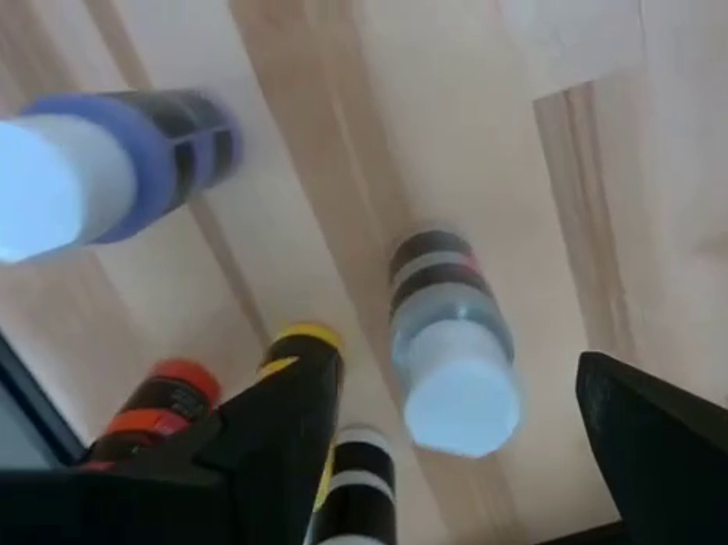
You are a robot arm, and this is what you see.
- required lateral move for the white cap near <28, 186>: Left.
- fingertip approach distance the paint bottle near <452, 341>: 1.0 cm.
